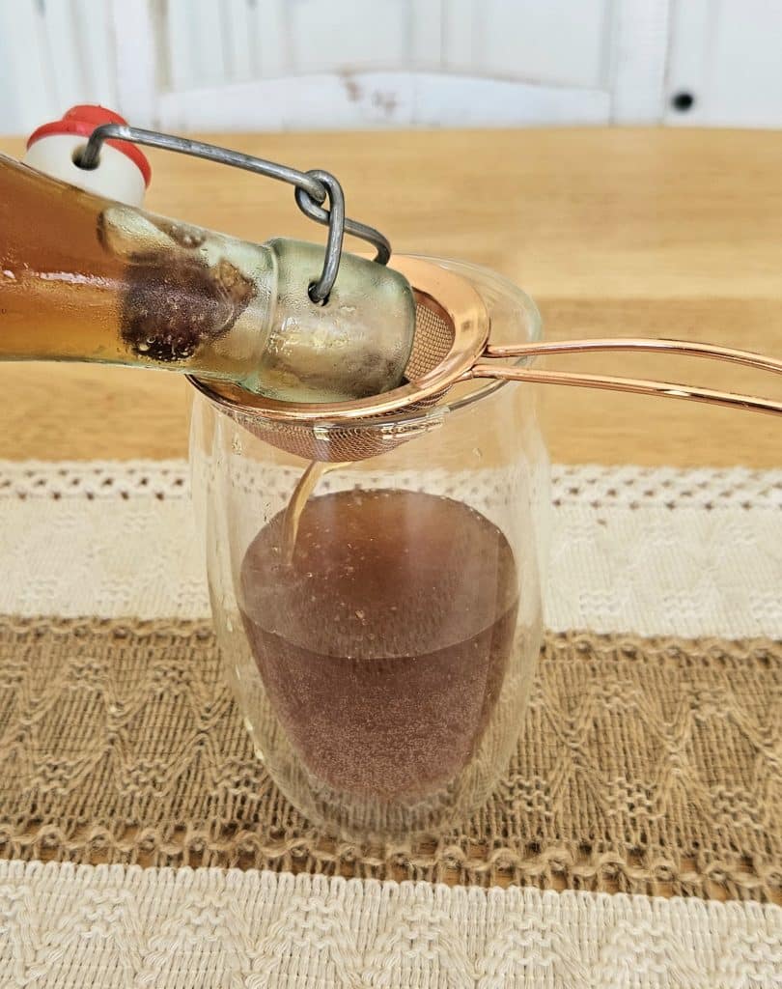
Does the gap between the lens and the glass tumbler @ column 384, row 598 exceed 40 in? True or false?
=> false
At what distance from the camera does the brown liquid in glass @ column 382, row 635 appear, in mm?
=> The camera is 357 mm from the brown liquid in glass @ column 382, row 635.
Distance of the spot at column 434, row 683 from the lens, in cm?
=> Close to 36.4 cm.
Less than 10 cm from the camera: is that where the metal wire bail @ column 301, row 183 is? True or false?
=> false
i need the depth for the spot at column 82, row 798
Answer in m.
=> Roughly 0.394 m.
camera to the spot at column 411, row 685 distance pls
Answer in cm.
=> Roughly 36.2 cm.
